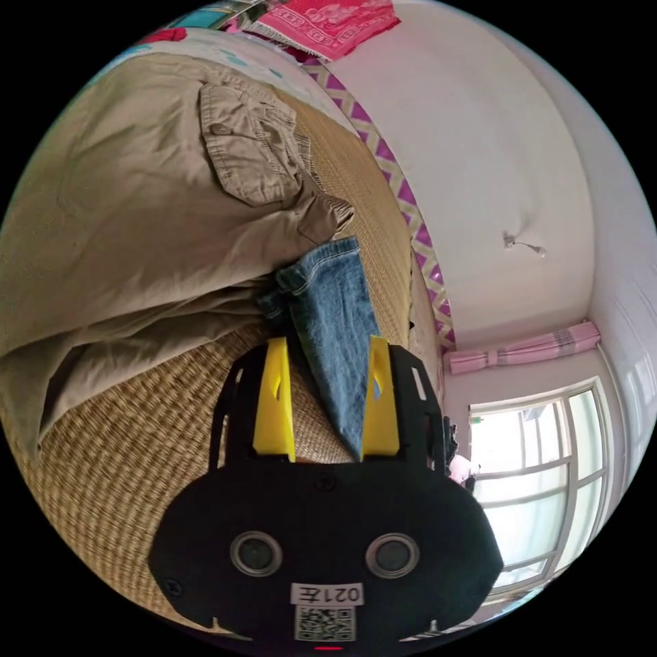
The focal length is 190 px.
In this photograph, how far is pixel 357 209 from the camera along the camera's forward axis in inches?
21.94

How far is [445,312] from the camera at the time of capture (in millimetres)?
2217

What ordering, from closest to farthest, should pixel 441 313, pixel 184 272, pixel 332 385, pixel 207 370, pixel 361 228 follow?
pixel 184 272 → pixel 207 370 → pixel 332 385 → pixel 361 228 → pixel 441 313

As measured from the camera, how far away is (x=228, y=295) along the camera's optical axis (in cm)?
15.0

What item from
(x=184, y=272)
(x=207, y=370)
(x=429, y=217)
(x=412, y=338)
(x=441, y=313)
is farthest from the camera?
(x=441, y=313)

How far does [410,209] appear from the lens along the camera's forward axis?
1.56 metres

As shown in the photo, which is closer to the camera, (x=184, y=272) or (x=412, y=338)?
(x=184, y=272)

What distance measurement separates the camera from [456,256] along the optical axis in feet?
5.64

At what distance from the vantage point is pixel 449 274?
1884 mm

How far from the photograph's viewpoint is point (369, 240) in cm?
57.1

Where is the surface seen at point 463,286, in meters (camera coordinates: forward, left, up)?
(1.905, -1.563, 0.561)

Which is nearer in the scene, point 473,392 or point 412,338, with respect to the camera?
point 412,338

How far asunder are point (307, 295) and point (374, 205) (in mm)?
866

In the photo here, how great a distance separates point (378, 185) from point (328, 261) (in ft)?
4.08

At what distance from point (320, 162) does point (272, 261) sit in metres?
0.49

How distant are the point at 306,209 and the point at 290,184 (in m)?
0.04

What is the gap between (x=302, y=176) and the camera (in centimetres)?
23.0

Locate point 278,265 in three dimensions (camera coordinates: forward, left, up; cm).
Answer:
(16.7, 4.7, 6.3)

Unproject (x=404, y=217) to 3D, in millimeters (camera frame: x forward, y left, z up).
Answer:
(1641, -745, 1160)

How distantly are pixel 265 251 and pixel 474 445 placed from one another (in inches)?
104.31

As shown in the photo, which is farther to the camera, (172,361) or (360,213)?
(360,213)

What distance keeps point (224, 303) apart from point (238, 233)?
0.201 feet

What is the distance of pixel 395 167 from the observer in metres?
1.33
